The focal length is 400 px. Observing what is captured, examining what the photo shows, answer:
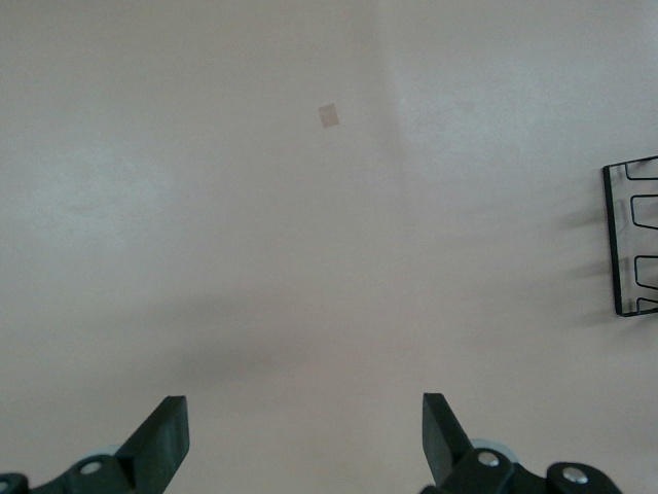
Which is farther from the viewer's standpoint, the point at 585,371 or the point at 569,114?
the point at 585,371

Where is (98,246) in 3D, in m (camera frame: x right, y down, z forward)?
(-0.348, -0.007, 0.588)

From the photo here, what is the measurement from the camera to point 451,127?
0.564 m

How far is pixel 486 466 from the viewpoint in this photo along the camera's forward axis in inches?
3.94

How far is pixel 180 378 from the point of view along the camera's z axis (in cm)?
61.2

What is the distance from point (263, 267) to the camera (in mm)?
590

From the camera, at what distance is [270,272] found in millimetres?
591

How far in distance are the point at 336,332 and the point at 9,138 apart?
55.3 centimetres

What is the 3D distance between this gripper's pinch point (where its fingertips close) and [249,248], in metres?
0.442

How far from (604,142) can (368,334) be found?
438mm

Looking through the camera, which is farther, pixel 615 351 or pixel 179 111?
pixel 615 351

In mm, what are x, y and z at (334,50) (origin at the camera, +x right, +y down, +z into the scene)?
(3, -279, 553)

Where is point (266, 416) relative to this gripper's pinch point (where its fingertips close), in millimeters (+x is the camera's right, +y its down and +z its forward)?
(-92, 194, 454)

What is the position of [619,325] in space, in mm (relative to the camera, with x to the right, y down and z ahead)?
(434, 112, 596)

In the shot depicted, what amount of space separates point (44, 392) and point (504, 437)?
722 mm

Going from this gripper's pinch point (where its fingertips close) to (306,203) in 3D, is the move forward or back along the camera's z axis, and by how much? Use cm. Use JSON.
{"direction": "forward", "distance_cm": 41.4}

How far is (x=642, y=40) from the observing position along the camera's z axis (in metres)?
0.548

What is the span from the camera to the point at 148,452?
11.8cm

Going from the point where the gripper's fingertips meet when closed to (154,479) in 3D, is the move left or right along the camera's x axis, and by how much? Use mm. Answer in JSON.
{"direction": "left", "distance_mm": 45}

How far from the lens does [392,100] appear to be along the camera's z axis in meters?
0.561

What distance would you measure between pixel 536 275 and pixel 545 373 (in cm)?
15.4

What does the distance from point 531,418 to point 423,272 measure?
28.9 cm

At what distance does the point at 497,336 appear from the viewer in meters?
0.600

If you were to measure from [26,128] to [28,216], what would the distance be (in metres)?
0.127
